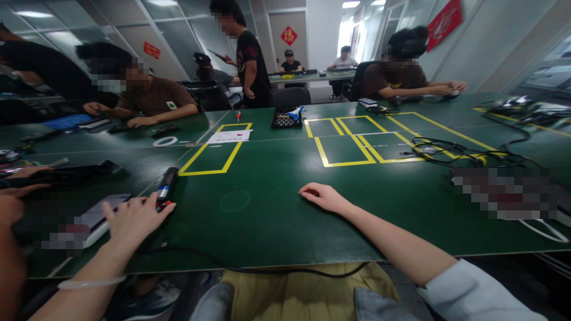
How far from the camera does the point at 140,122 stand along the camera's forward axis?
3.699 ft

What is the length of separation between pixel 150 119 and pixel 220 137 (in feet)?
2.394

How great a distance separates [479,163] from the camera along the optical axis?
1.410 feet

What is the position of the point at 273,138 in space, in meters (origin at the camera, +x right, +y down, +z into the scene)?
(-0.056, -0.150, 0.774)

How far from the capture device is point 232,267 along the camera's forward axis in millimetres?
296

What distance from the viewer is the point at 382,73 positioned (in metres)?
1.143

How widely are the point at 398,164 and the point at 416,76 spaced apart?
1351 millimetres

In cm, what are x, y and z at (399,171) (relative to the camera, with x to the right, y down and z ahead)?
(39.0, 5.2, 46.5)

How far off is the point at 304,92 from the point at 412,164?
157.4cm

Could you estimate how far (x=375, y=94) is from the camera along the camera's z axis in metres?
1.221

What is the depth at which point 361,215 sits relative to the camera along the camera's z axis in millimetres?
286

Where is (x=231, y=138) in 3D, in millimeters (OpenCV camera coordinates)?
(-286, -159, 831)

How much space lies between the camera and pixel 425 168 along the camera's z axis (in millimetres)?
463

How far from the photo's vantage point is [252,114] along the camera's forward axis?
1.169m

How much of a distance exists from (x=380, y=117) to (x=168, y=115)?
149.0cm

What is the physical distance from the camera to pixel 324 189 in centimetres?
35.1
